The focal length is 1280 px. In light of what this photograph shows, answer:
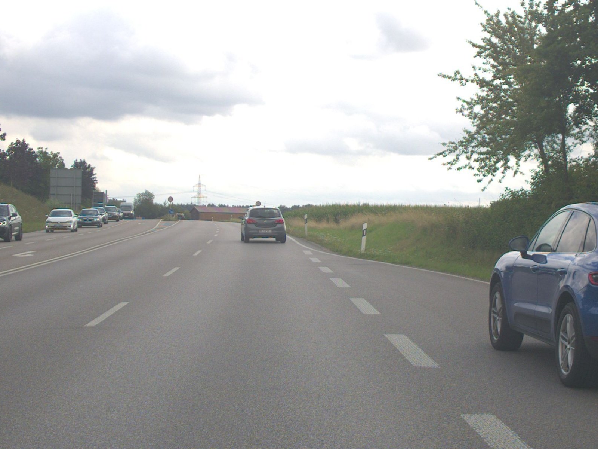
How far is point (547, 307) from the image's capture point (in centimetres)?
1226

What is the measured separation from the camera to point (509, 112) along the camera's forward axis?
1737 inches

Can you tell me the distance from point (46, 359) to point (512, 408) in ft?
15.8

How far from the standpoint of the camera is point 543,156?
3907cm

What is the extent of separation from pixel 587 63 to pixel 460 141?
822 centimetres

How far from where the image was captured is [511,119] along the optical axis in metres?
39.4

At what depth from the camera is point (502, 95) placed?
140 ft

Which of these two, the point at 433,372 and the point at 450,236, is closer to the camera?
the point at 433,372

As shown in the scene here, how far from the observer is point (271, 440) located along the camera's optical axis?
8.37 metres

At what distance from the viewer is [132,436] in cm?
849

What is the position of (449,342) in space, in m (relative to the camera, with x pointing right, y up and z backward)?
(1.71, -1.33, -14.61)

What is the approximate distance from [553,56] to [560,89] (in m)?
1.06

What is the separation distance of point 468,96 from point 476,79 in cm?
73

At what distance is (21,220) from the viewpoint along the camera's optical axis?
55.7 metres

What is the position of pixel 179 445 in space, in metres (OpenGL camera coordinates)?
(-0.76, -1.39, -8.16)

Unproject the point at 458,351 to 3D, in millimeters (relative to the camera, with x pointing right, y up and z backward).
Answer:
(1692, -1335, -13665)

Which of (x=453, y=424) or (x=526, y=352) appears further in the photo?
(x=526, y=352)

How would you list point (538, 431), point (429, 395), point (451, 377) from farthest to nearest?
point (451, 377), point (429, 395), point (538, 431)

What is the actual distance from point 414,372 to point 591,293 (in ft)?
6.43

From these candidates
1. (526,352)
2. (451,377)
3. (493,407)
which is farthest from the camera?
(526,352)

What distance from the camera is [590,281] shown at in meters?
10.8

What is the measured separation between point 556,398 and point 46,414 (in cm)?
412

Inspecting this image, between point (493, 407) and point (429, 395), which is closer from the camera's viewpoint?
point (493, 407)
